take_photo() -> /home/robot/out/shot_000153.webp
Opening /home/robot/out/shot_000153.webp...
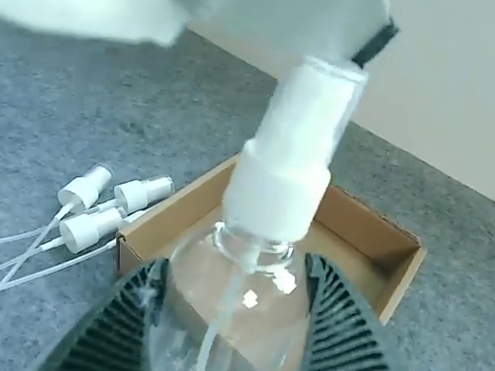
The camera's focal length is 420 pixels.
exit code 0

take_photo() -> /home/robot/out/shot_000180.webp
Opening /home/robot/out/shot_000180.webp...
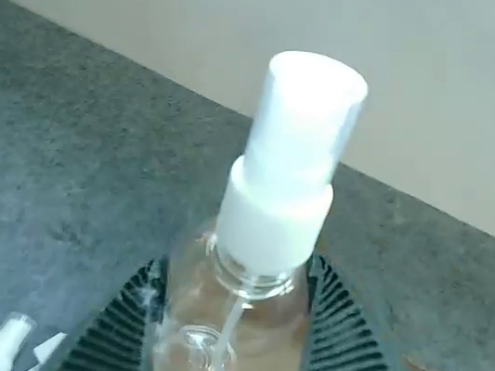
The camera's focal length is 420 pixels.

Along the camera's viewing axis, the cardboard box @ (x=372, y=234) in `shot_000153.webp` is 323 millimeters out.
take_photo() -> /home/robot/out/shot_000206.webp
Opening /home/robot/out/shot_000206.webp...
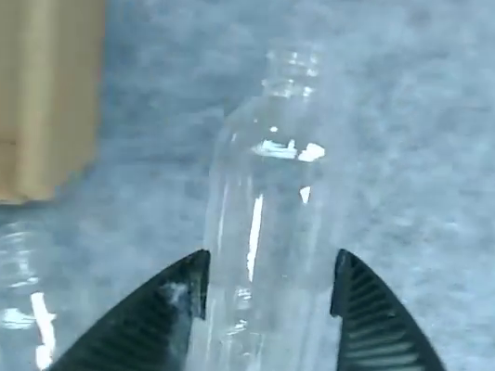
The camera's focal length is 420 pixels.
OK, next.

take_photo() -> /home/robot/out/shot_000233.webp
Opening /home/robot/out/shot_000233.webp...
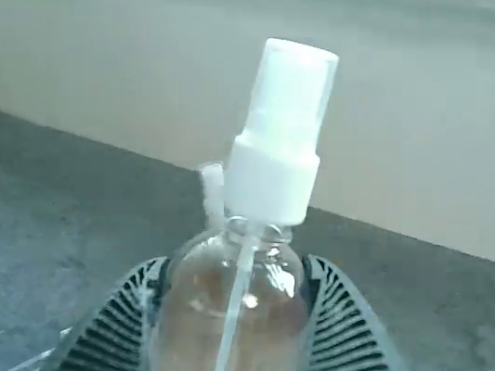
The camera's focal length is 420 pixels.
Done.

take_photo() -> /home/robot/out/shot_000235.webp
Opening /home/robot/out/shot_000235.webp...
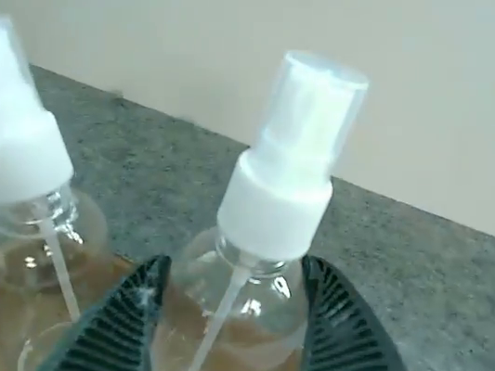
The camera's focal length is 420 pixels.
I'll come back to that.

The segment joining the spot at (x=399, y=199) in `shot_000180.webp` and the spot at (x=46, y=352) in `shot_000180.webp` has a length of 294 millimeters.
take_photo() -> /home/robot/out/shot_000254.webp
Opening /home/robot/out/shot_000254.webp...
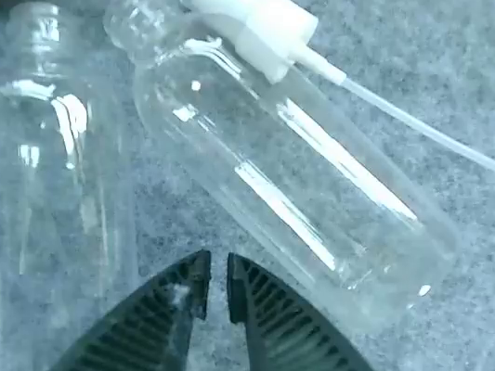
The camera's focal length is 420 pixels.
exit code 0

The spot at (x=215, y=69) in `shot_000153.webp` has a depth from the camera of 494 millimeters.
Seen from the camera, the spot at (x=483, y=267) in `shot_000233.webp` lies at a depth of 423 millimeters.
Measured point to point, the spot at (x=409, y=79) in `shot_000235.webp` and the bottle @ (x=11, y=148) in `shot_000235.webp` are 235 millimeters apart.
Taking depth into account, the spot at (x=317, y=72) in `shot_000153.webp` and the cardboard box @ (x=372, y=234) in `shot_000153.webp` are 256 millimeters apart.
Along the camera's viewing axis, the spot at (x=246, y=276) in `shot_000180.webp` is 110 millimeters out.
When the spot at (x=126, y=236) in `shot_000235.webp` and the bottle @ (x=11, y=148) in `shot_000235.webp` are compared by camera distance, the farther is the spot at (x=126, y=236) in `shot_000235.webp`.
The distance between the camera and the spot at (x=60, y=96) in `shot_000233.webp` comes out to 579 millimeters.
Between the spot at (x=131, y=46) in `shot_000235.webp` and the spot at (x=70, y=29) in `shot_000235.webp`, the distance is 53 millimeters.
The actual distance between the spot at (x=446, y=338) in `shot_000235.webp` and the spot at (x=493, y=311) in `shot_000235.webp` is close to 43 millimeters.
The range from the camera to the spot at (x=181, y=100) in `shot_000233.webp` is 502 millimeters.
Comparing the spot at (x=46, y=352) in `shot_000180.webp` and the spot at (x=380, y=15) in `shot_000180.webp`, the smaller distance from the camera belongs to the spot at (x=46, y=352) in `shot_000180.webp`.
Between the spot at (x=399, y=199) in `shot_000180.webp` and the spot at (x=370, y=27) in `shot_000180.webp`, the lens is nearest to the spot at (x=370, y=27) in `shot_000180.webp`.
